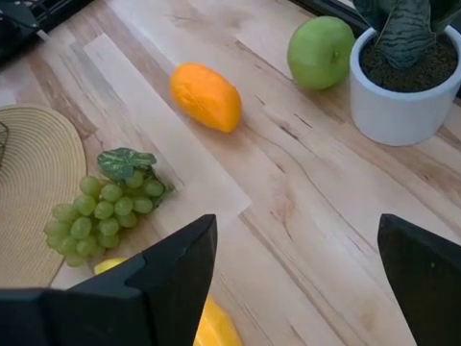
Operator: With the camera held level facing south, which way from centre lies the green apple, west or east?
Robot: West
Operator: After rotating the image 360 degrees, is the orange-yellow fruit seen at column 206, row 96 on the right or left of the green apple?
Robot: Left
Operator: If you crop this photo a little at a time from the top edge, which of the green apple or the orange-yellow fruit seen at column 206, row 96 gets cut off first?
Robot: The green apple
